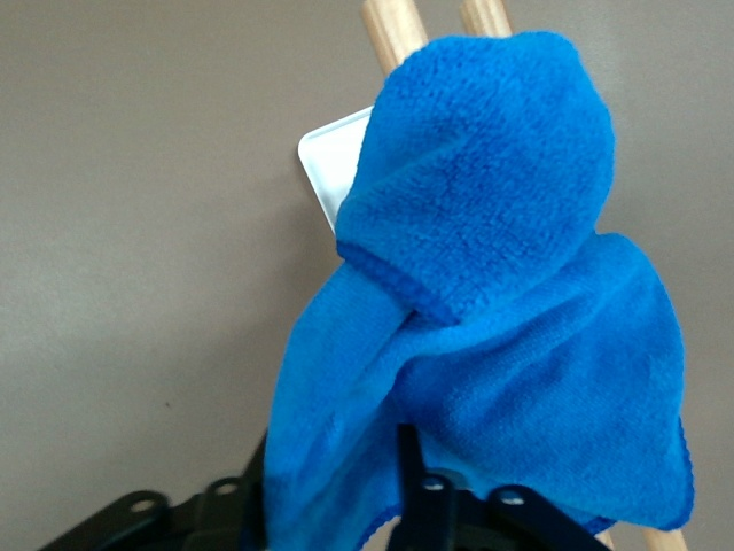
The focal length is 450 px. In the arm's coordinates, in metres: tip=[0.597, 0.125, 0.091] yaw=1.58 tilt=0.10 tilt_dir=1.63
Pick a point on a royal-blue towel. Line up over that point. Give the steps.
Royal-blue towel: pixel (505, 288)
Going straight down, the gripper lands at: (342, 448)
Offset right in the image ≈ 0.039 m
Offset up in the image ≈ 0.064 m
Image right, in the arm's axes = (cos(yaw), sin(yaw)) = (cos(1.58), sin(1.58)) = (-0.009, 1.000)
Image up, in the arm's axes = (-sin(yaw), cos(yaw)) = (-1.000, -0.009)
Move = offset right · image right + offset up · image up = 0.039 · (-0.009, 1.000) + 0.064 · (-1.000, -0.009) = (-0.064, 0.038) m
Target = tip + move = (0.597, 0.125) + (-0.064, 0.038) = (0.533, 0.163) m
Distance to move = √((-0.064)² + 0.038²) = 0.074 m
Lined up before the move (within 0.02 m)? 0.074 ≥ 0.02, so no
